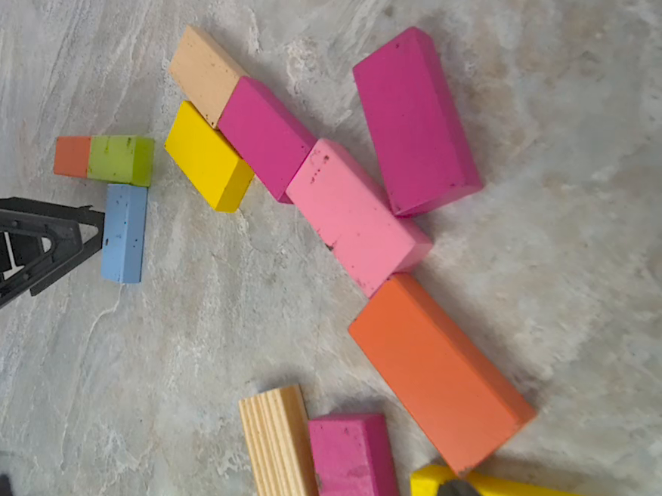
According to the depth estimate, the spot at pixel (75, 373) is 37.0cm from the camera.
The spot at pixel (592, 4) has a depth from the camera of 18.0cm.
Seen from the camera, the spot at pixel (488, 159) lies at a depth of 19.4cm.
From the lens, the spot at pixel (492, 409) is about 17.7cm away.
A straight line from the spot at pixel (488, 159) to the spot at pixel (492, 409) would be 7.9cm long.
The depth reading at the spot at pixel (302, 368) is 24.2cm.
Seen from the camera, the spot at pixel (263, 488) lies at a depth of 23.6cm.
